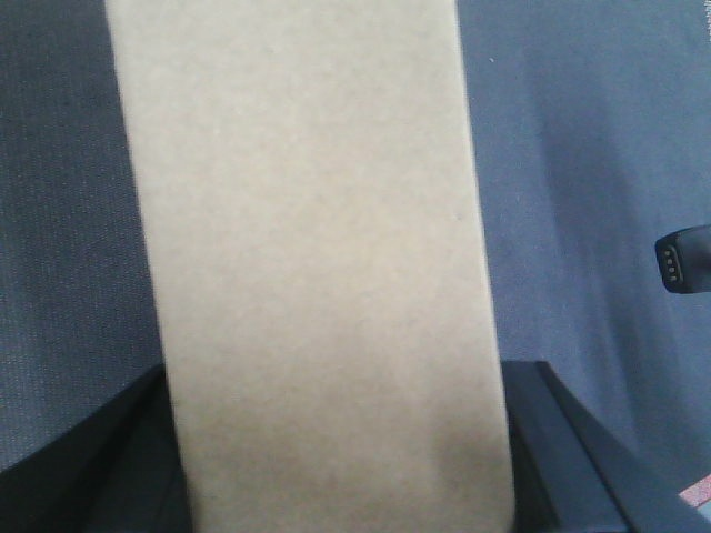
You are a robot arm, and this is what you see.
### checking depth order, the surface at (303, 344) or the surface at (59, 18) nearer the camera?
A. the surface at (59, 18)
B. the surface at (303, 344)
B

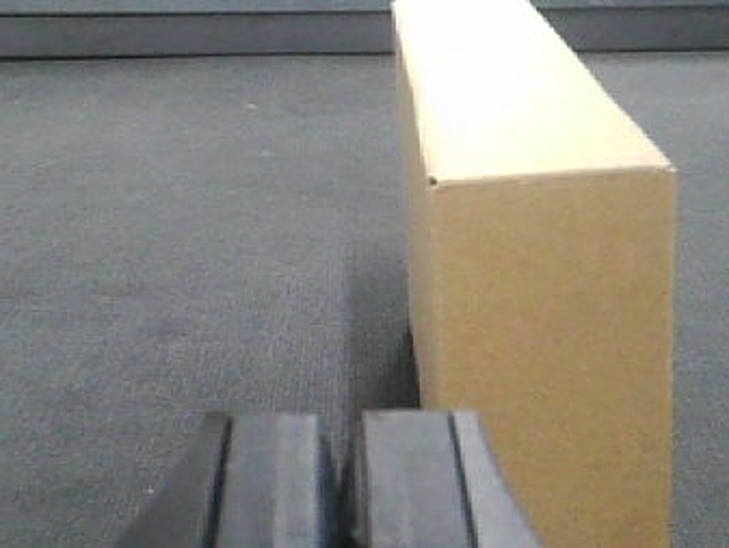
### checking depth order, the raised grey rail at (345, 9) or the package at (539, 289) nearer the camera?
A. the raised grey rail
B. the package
B

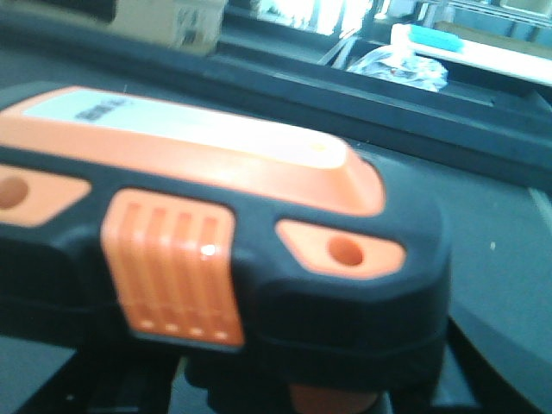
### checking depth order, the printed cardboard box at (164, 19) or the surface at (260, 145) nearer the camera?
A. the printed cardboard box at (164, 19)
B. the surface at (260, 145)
B

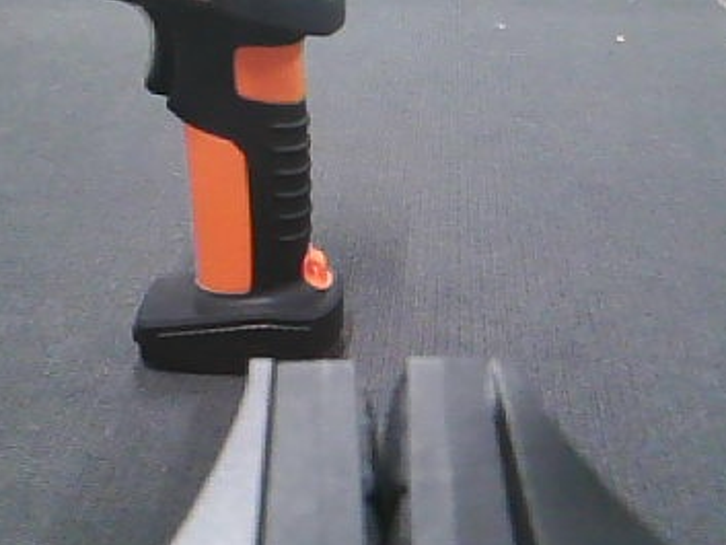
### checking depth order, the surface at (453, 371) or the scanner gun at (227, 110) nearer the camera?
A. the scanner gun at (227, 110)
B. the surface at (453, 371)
B

